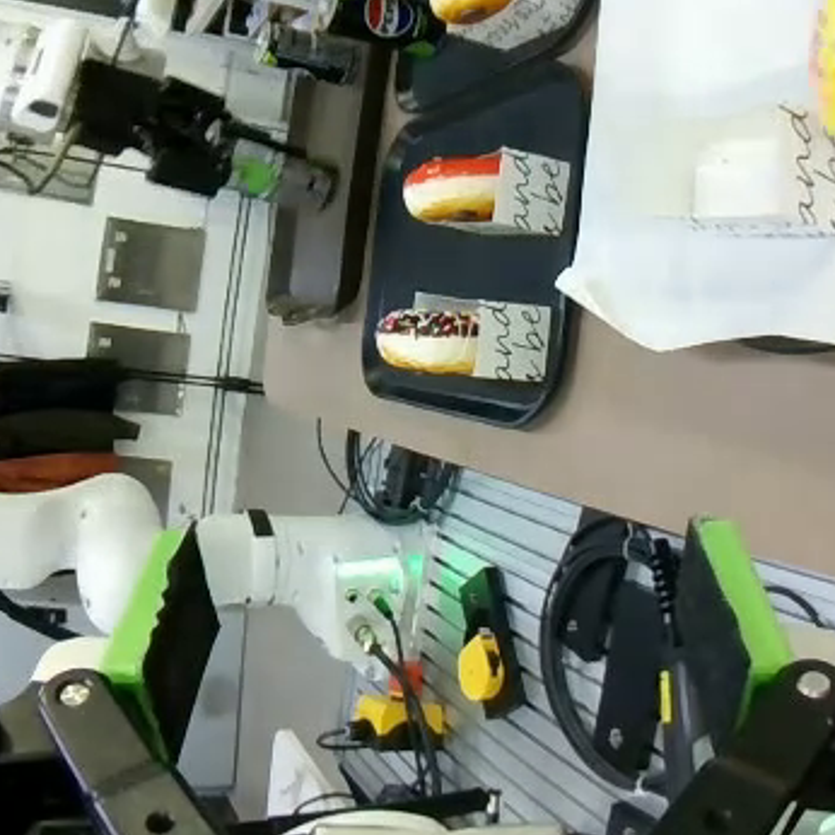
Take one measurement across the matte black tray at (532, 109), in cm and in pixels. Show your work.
Real span ~ 25.7 cm
Opposite edges: (459, 414), (490, 92)
Span in the image = sqrt((490 - 459)**2 + (414 - 92)**2) = 323 px
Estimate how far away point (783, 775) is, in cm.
7.7
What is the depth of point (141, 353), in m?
4.203
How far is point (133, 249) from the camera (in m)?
4.187
